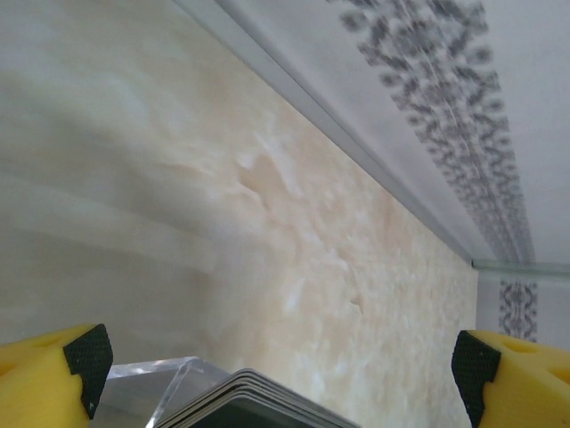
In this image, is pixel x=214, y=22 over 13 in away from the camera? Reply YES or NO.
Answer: NO.
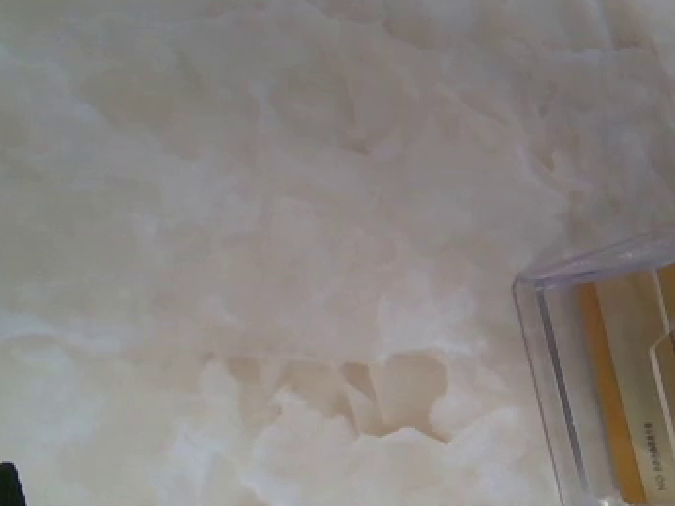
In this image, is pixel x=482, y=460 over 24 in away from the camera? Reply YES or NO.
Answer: NO.
